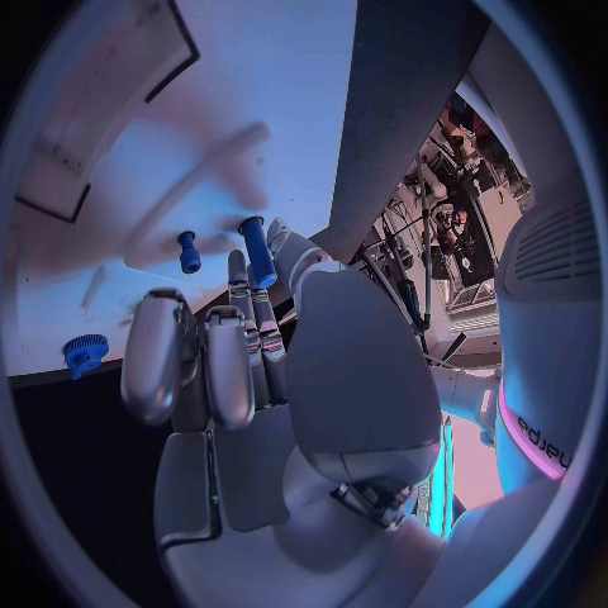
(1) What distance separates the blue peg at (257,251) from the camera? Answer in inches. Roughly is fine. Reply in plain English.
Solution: I'd say 5in.
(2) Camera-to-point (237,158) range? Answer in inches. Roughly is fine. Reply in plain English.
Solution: It's 3in away.
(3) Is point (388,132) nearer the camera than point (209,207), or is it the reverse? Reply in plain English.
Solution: The closer one is point (209,207).
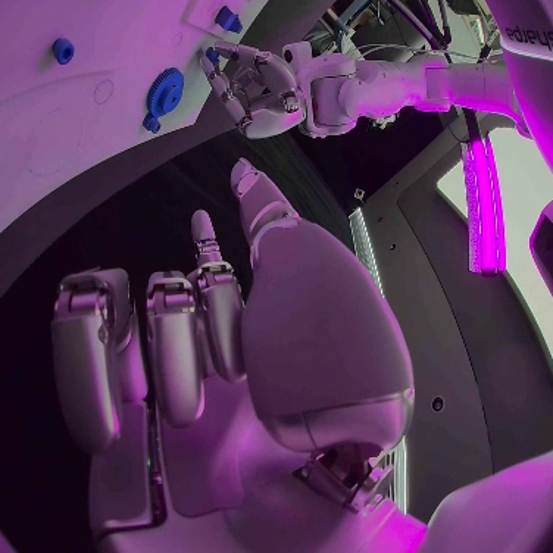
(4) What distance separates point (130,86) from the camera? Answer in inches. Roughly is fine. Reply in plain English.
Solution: I'd say 6in.
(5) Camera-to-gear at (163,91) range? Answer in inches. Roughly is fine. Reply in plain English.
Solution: It's 7in away.
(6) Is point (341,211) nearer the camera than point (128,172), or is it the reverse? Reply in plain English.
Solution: The closer one is point (128,172).
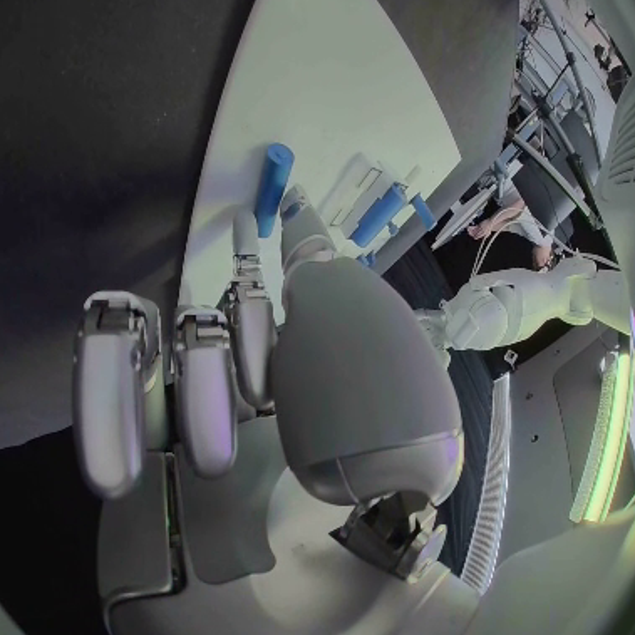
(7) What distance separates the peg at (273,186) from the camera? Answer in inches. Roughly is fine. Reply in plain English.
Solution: I'd say 4in.
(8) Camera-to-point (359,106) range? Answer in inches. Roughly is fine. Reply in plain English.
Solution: It's 4in away.
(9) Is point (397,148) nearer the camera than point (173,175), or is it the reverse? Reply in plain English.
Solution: The closer one is point (173,175).
